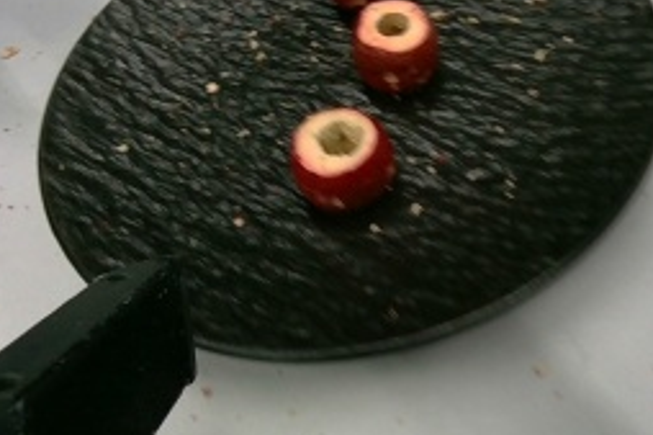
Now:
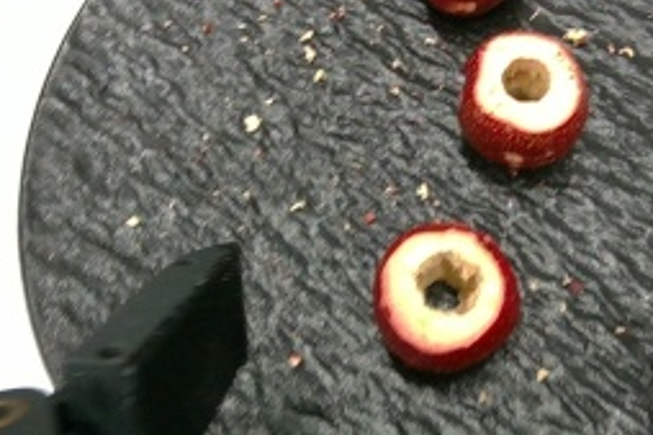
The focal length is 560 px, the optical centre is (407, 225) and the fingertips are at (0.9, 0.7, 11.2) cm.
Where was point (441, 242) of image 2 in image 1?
[334, 114]
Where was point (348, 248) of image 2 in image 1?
[280, 153]
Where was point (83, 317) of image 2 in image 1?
[82, 205]
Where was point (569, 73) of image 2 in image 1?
[422, 20]
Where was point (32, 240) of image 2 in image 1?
[47, 159]
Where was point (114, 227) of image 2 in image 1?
[108, 152]
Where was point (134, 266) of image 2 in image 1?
[124, 175]
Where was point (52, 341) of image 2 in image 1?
[61, 219]
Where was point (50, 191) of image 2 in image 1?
[62, 131]
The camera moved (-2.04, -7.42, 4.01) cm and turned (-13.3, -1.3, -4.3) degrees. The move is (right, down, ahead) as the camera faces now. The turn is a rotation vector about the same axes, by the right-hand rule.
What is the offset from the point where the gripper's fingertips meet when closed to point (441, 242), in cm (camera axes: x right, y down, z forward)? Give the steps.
In image 1: (334, 114)
Lens distortion: small
Corrected for the turn = (334, 114) rotated by (13.3, 1.3, 4.3) degrees = (356, -35)
Parallax in y = -35 - 242 = -277 px
Pixels from centre = -35 - 225 = -260 px
Depth = (focal length * move down - pixels from centre * move ahead) / parallax = (560 * (-7.42) - (-260) * 4.01) / (-277) = (-4155.2 - (-1042.6)) / (-277) = -3112.6 / (-277) = 11.2 cm
Right of the camera = (x - centre x) * depth / focal length = (441 - 407) * 11.2 / 560 = 0.7 cm
Down from the camera = (y - centre y) * depth / focal length = (242 - 225) * 11.2 / 560 = 0.3 cm
Offset = (right, down, depth) - fingertips = (0.7, 0.3, 11.2) - (0.9, 0.7, 11.2) = (-0.2, -0.4, 0.0) cm
Would the fingertips close on that exact spot? yes
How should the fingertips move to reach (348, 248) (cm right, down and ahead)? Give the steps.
In image 1: (280, 153)
Lens distortion: small
Corrected for the turn = (280, 153) rotated by (13.3, 1.3, 4.3) degrees = (297, 5)
Parallax in y = 5 - 248 = -243 px
Pixels from centre = 5 - 225 = -220 px
Depth = (focal length * move down - pixels from centre * move ahead) / parallax = (560 * (-7.42) - (-220) * 4.01) / (-243) = (-4155.2 - (-882.2)) / (-243) = -3273 / (-243) = 13.5 cm
Right of the camera = (x - centre x) * depth / focal length = (348 - 407) * 13.5 / 560 = -1.4 cm
Down from the camera = (y - centre y) * depth / focal length = (248 - 225) * 13.5 / 560 = 0.6 cm
Offset = (right, down, depth) - fingertips = (-1.4, 0.6, 13.5) - (0.9, 0.7, 11.2) = (-2.3, -0.1, 2.3) cm
Would the fingertips close on that exact spot? no
